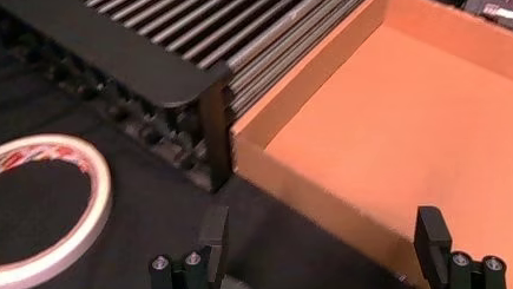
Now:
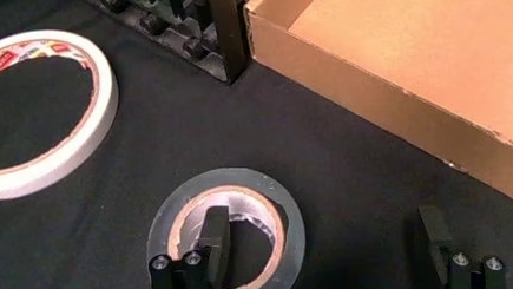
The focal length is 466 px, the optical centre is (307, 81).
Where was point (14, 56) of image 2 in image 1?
[22, 157]
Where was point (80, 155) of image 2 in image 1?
[73, 255]
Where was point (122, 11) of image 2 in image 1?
[122, 120]
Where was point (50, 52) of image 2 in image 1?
[53, 155]
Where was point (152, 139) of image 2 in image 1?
[140, 242]
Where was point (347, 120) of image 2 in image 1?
[313, 232]
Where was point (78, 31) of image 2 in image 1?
[81, 136]
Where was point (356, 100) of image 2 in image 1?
[322, 215]
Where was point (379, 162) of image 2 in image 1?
[339, 272]
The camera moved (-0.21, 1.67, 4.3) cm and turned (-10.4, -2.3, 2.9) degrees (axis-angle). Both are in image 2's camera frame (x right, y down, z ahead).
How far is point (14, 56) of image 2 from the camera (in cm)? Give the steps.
In image 1: (22, 157)
Lens distortion: small
With the camera's turn undone = (22, 157) rotated by (10.4, 2.3, -2.9) degrees = (53, 84)
Shift in x = 53 − 14 = 39 px
Pixels from centre = 53 − 307 = -254 px
Depth = (focal length × move right − pixels from centre × move ahead) / shift = (466 × (-0.21) − (-254) × 4.3) / 39 = (-97.86 − (-1092.2)) / 39 = 994.34 / 39 = 25.5 cm
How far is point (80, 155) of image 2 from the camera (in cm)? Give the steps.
In image 1: (73, 255)
Lens distortion: small
With the camera's turn undone = (73, 255) rotated by (10.4, 2.3, -2.9) degrees = (113, 172)
Shift in x = 113 − 80 = 33 px
Pixels from centre = 113 − 307 = -194 px
Depth = (focal length × move right − pixels from centre × move ahead) / shift = (466 × (-0.21) − (-194) × 4.3) / 33 = (-97.86 − (-834.2)) / 33 = 736.34 / 33 = 22.3 cm
